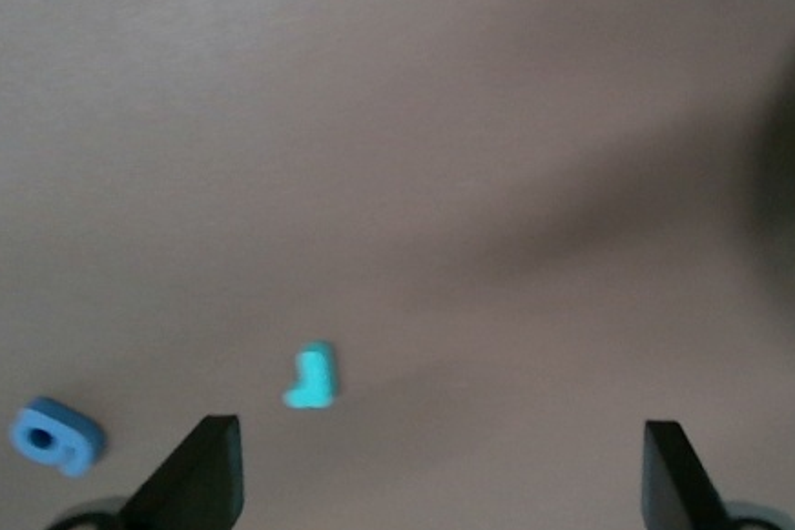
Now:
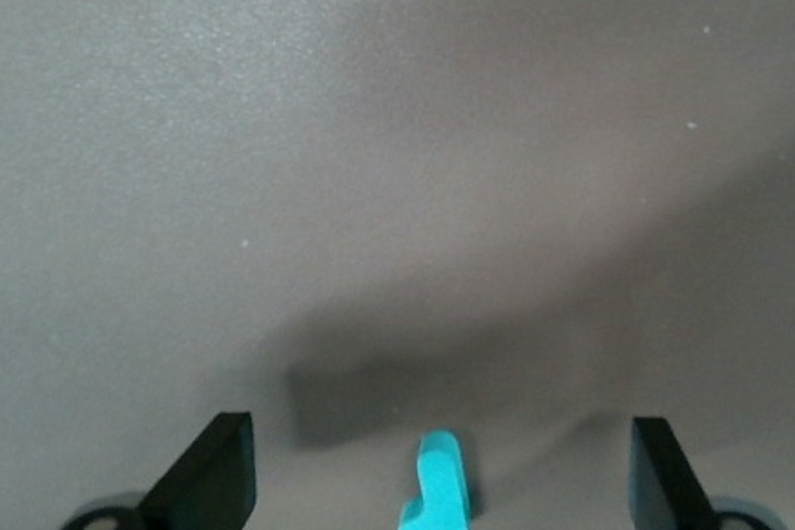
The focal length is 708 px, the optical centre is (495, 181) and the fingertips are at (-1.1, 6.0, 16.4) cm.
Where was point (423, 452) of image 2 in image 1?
[305, 352]
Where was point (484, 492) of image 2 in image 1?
[346, 378]
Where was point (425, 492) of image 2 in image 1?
[303, 376]
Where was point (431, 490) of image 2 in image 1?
[307, 375]
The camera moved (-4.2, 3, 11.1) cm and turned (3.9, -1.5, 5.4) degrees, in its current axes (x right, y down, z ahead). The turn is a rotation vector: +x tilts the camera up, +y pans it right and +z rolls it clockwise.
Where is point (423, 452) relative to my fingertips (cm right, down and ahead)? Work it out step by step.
In image 1: (305, 352)
Lens distortion: small
Corrected for the turn = (305, 352) rotated by (-3.9, 1.5, -5.4) degrees = (341, 419)
Disparity in x = 341 - 423 = -82 px
Pixels from centre = 341 - 495 = -154 px
Depth = (focal length * move right - pixels from centre * move ahead) / disparity = (708 * (-4.2) - (-154) * 11.1) / (-82) = (-2973.6 - (-1709.4)) / (-82) = -1264.2 / (-82) = 15.4 cm
Right of the camera = (x - centre x) * depth / focal length = (423 - 495) * 15.4 / 708 = -1.6 cm
Down from the camera = (y - centre y) * depth / focal length = (452 - 181) * 15.4 / 708 = 5.9 cm
Offset = (right, down, depth) - fingertips = (-1.6, 5.9, 15.4) - (-1.1, 6.0, 16.4) = (-0.5, -0.1, -1.0) cm
Would the fingertips close on that exact spot? yes
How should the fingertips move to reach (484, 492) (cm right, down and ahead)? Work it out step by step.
In image 1: (346, 378)
Lens distortion: small
Corrected for the turn = (346, 378) rotated by (-3.9, 1.5, -5.4) degrees = (384, 442)
Disparity in x = 384 - 484 = -100 px
Pixels from centre = 384 - 495 = -111 px
Depth = (focal length * move right - pixels from centre * move ahead) / disparity = (708 * (-4.2) - (-111) * 11.1) / (-100) = (-2973.6 - (-1232.1)) / (-100) = -1741.5 / (-100) = 17.4 cm
Right of the camera = (x - centre x) * depth / focal length = (484 - 495) * 17.4 / 708 = -0.3 cm
Down from the camera = (y - centre y) * depth / focal length = (492 - 181) * 17.4 / 708 = 7.6 cm
Offset = (right, down, depth) - fingertips = (-0.3, 7.6, 17.4) - (-1.1, 6.0, 16.4) = (0.8, 1.6, 1.0) cm
Would the fingertips close on that exact spot? no
